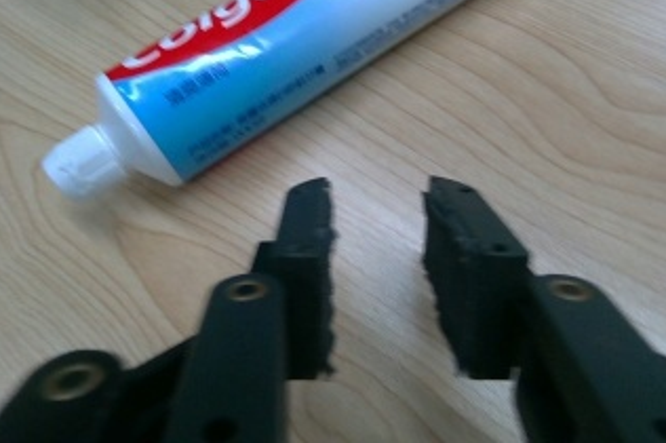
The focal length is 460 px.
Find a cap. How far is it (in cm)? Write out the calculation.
Pixel: (81, 163)
Endpoints: (54, 184), (112, 145)
Apparent size = sqrt((112 - 54)^2 + (184 - 145)^2) = 70 px
True size: about 1.8 cm
Depth = focal length * true size / apparent size = 460 * 1.8 / 70 = 11.8 cm
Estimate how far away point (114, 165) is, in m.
0.128
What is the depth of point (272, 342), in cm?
6.0
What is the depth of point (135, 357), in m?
0.125
